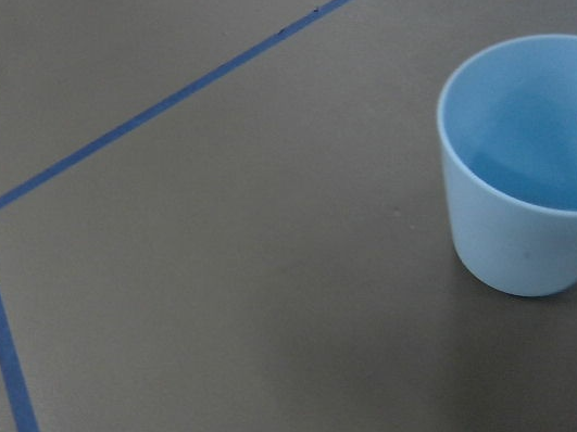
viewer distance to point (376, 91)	12 inches
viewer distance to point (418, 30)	13 inches
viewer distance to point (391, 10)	13 inches
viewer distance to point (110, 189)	12 inches
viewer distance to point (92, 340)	10 inches
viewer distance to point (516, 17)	13 inches
